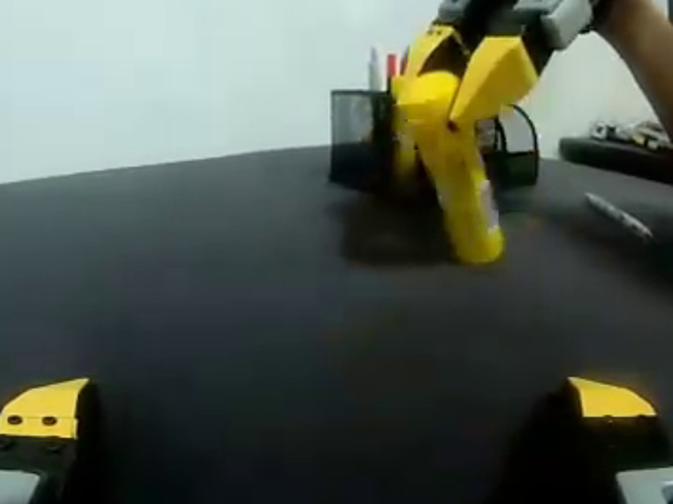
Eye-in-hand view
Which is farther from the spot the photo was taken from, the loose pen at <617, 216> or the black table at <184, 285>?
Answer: the loose pen
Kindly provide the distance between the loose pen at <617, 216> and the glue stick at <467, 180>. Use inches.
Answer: about 9.1 inches
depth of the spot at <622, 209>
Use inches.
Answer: about 13.2 inches
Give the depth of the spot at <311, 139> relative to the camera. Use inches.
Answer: about 28.4 inches
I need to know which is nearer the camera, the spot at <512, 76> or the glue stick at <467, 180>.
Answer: the spot at <512, 76>
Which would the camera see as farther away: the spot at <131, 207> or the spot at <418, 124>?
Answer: the spot at <131, 207>
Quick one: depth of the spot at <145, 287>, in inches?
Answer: about 7.4 inches
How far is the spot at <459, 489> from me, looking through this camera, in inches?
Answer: about 3.3 inches
